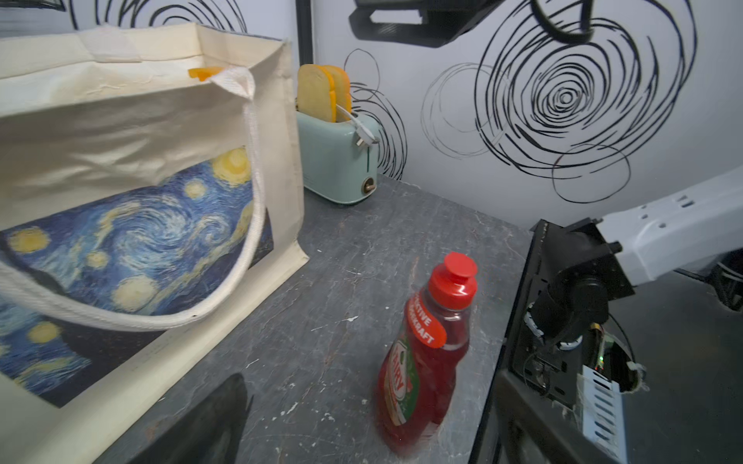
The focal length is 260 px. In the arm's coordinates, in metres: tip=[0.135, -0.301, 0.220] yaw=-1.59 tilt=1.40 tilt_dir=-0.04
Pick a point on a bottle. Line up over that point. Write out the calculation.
Bottle: pixel (416, 381)
Going straight down, the gripper lands: below the picture
Error right in the picture ≈ 0.047 m
Error up in the picture ≈ 0.050 m
Picture right, in the arm's axes = (cos(yaw), sin(yaw)) = (cos(-1.59), sin(-1.59)) = (-0.019, -1.000)
Picture up, in the arm's axes = (-sin(yaw), cos(yaw)) = (1.000, -0.019)
Move = error right × picture right + error up × picture up = 0.047 × (-0.019, -1.000) + 0.050 × (1.000, -0.019) = (0.049, -0.048) m
New position = tip + move = (0.135, -0.301) + (0.049, -0.048) = (0.184, -0.349) m
Distance to move = √(0.049² + (-0.048)²) = 0.069 m
Lined up already (within 0.02 m)? 0.069 ≥ 0.02, so no
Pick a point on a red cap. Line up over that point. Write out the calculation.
Red cap: pixel (452, 284)
Going straight down, the gripper lands: below the picture
Error right in the picture ≈ 0.056 m
Error up in the picture ≈ 0.068 m
Picture right, in the arm's axes = (cos(yaw), sin(yaw)) = (cos(-1.59), sin(-1.59)) = (-0.019, -1.000)
Picture up, in the arm's axes = (-sin(yaw), cos(yaw)) = (1.000, -0.019)
Move = error right × picture right + error up × picture up = 0.056 × (-0.019, -1.000) + 0.068 × (1.000, -0.019) = (0.067, -0.057) m
New position = tip + move = (0.135, -0.301) + (0.067, -0.057) = (0.202, -0.358) m
Distance to move = √(0.067² + (-0.057)²) = 0.088 m
Lined up already (within 0.02 m)? 0.088 ≥ 0.02, so no
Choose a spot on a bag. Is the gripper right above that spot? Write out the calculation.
Bag: pixel (151, 168)
Going straight down, the gripper lands: below the picture
Error right in the picture ≈ -0.179 m
Error up in the picture ≈ 0.155 m
Picture right, in the arm's axes = (cos(yaw), sin(yaw)) = (cos(-1.59), sin(-1.59)) = (-0.019, -1.000)
Picture up, in the arm's axes = (-sin(yaw), cos(yaw)) = (1.000, -0.019)
Move = error right × picture right + error up × picture up = -0.179 × (-0.019, -1.000) + 0.155 × (1.000, -0.019) = (0.158, 0.176) m
New position = tip + move = (0.135, -0.301) + (0.158, 0.176) = (0.293, -0.125) m
Distance to move = √(0.158² + 0.176²) = 0.237 m
Lined up (within 0.02 m)? 0.237 ≥ 0.02, so no
